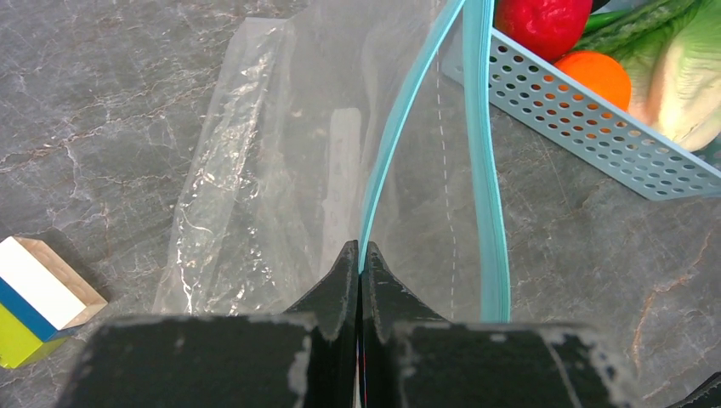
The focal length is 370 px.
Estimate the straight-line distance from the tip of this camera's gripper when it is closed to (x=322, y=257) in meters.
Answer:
0.148

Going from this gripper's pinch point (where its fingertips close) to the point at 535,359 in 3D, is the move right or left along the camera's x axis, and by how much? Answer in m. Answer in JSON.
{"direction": "right", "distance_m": 0.016}

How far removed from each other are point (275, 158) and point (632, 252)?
36.0 centimetres

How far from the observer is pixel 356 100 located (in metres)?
0.315

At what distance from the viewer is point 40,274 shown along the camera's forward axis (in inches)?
8.86

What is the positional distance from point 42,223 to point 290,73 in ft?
0.699

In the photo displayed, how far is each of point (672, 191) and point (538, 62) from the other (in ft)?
0.664

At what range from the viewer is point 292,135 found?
0.994ft

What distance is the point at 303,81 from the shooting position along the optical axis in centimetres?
31.3

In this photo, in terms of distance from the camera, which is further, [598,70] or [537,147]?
[537,147]

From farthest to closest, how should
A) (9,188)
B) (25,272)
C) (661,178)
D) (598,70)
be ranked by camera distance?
(661,178) > (598,70) > (9,188) > (25,272)

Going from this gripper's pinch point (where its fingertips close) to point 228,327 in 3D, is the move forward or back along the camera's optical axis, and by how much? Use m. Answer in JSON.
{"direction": "back", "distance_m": 0.116}

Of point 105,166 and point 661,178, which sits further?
point 661,178

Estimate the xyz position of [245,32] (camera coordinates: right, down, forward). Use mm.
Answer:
(-104, -149, 315)

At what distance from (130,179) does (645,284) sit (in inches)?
18.80

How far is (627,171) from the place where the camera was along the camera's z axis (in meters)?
0.353

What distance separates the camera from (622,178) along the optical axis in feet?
1.203

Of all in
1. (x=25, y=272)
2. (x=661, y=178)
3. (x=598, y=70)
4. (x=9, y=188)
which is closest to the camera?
(x=25, y=272)

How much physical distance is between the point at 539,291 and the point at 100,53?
42.1cm

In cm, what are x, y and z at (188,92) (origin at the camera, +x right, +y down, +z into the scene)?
(-14.4, -9.2, 29.6)

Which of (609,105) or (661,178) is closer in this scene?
(609,105)

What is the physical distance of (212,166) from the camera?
28.8 cm

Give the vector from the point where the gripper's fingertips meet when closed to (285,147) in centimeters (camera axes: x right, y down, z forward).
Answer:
(-6.4, -6.6, 15.1)

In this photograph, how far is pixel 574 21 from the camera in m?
0.292

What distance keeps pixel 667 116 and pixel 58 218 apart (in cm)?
48.4

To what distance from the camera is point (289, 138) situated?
0.302 meters

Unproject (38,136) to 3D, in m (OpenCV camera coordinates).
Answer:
(-0.239, -0.050, 0.265)
